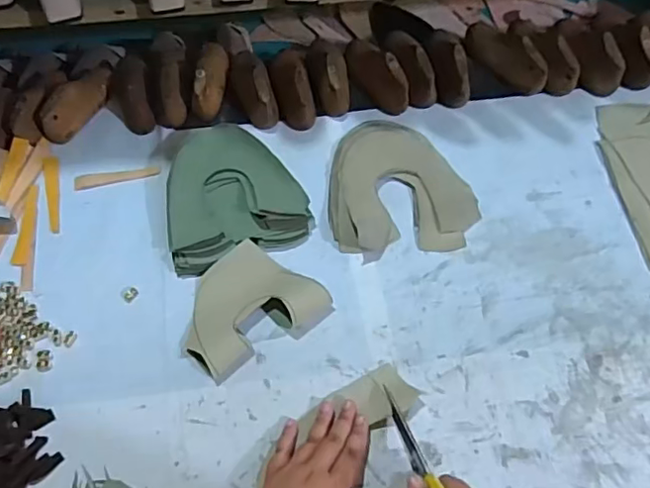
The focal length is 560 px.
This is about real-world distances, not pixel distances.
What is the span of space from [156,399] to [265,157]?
1.034 feet

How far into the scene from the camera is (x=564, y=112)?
2.621ft

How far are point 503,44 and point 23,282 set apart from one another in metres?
0.698

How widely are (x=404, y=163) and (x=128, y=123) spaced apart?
374mm

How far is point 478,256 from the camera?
68.8 cm

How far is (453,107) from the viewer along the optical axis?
0.787 m

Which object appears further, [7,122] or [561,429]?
[7,122]

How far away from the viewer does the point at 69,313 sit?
24.30 inches

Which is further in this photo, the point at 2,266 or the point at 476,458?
the point at 2,266

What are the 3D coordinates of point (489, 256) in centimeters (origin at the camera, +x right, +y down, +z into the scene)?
(18.9, 1.5, 68.9)

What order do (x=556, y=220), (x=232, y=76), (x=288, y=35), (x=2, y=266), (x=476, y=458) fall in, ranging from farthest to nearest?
(x=288, y=35) → (x=232, y=76) → (x=556, y=220) → (x=2, y=266) → (x=476, y=458)

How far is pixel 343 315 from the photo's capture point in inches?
24.98

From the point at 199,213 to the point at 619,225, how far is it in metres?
0.501

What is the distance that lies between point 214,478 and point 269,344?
0.486 ft

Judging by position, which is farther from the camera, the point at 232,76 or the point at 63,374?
the point at 232,76

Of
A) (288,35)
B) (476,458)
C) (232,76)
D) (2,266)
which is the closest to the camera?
(476,458)

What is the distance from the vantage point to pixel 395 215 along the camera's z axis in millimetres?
704

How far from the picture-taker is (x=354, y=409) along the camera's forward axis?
0.576 meters

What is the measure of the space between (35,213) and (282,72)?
376 millimetres

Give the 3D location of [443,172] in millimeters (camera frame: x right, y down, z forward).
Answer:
(147, -90, 735)

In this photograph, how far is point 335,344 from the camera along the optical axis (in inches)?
24.45

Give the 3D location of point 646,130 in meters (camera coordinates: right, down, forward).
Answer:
(0.408, -0.147, 0.782)

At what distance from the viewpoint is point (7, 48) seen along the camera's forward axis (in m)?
1.003
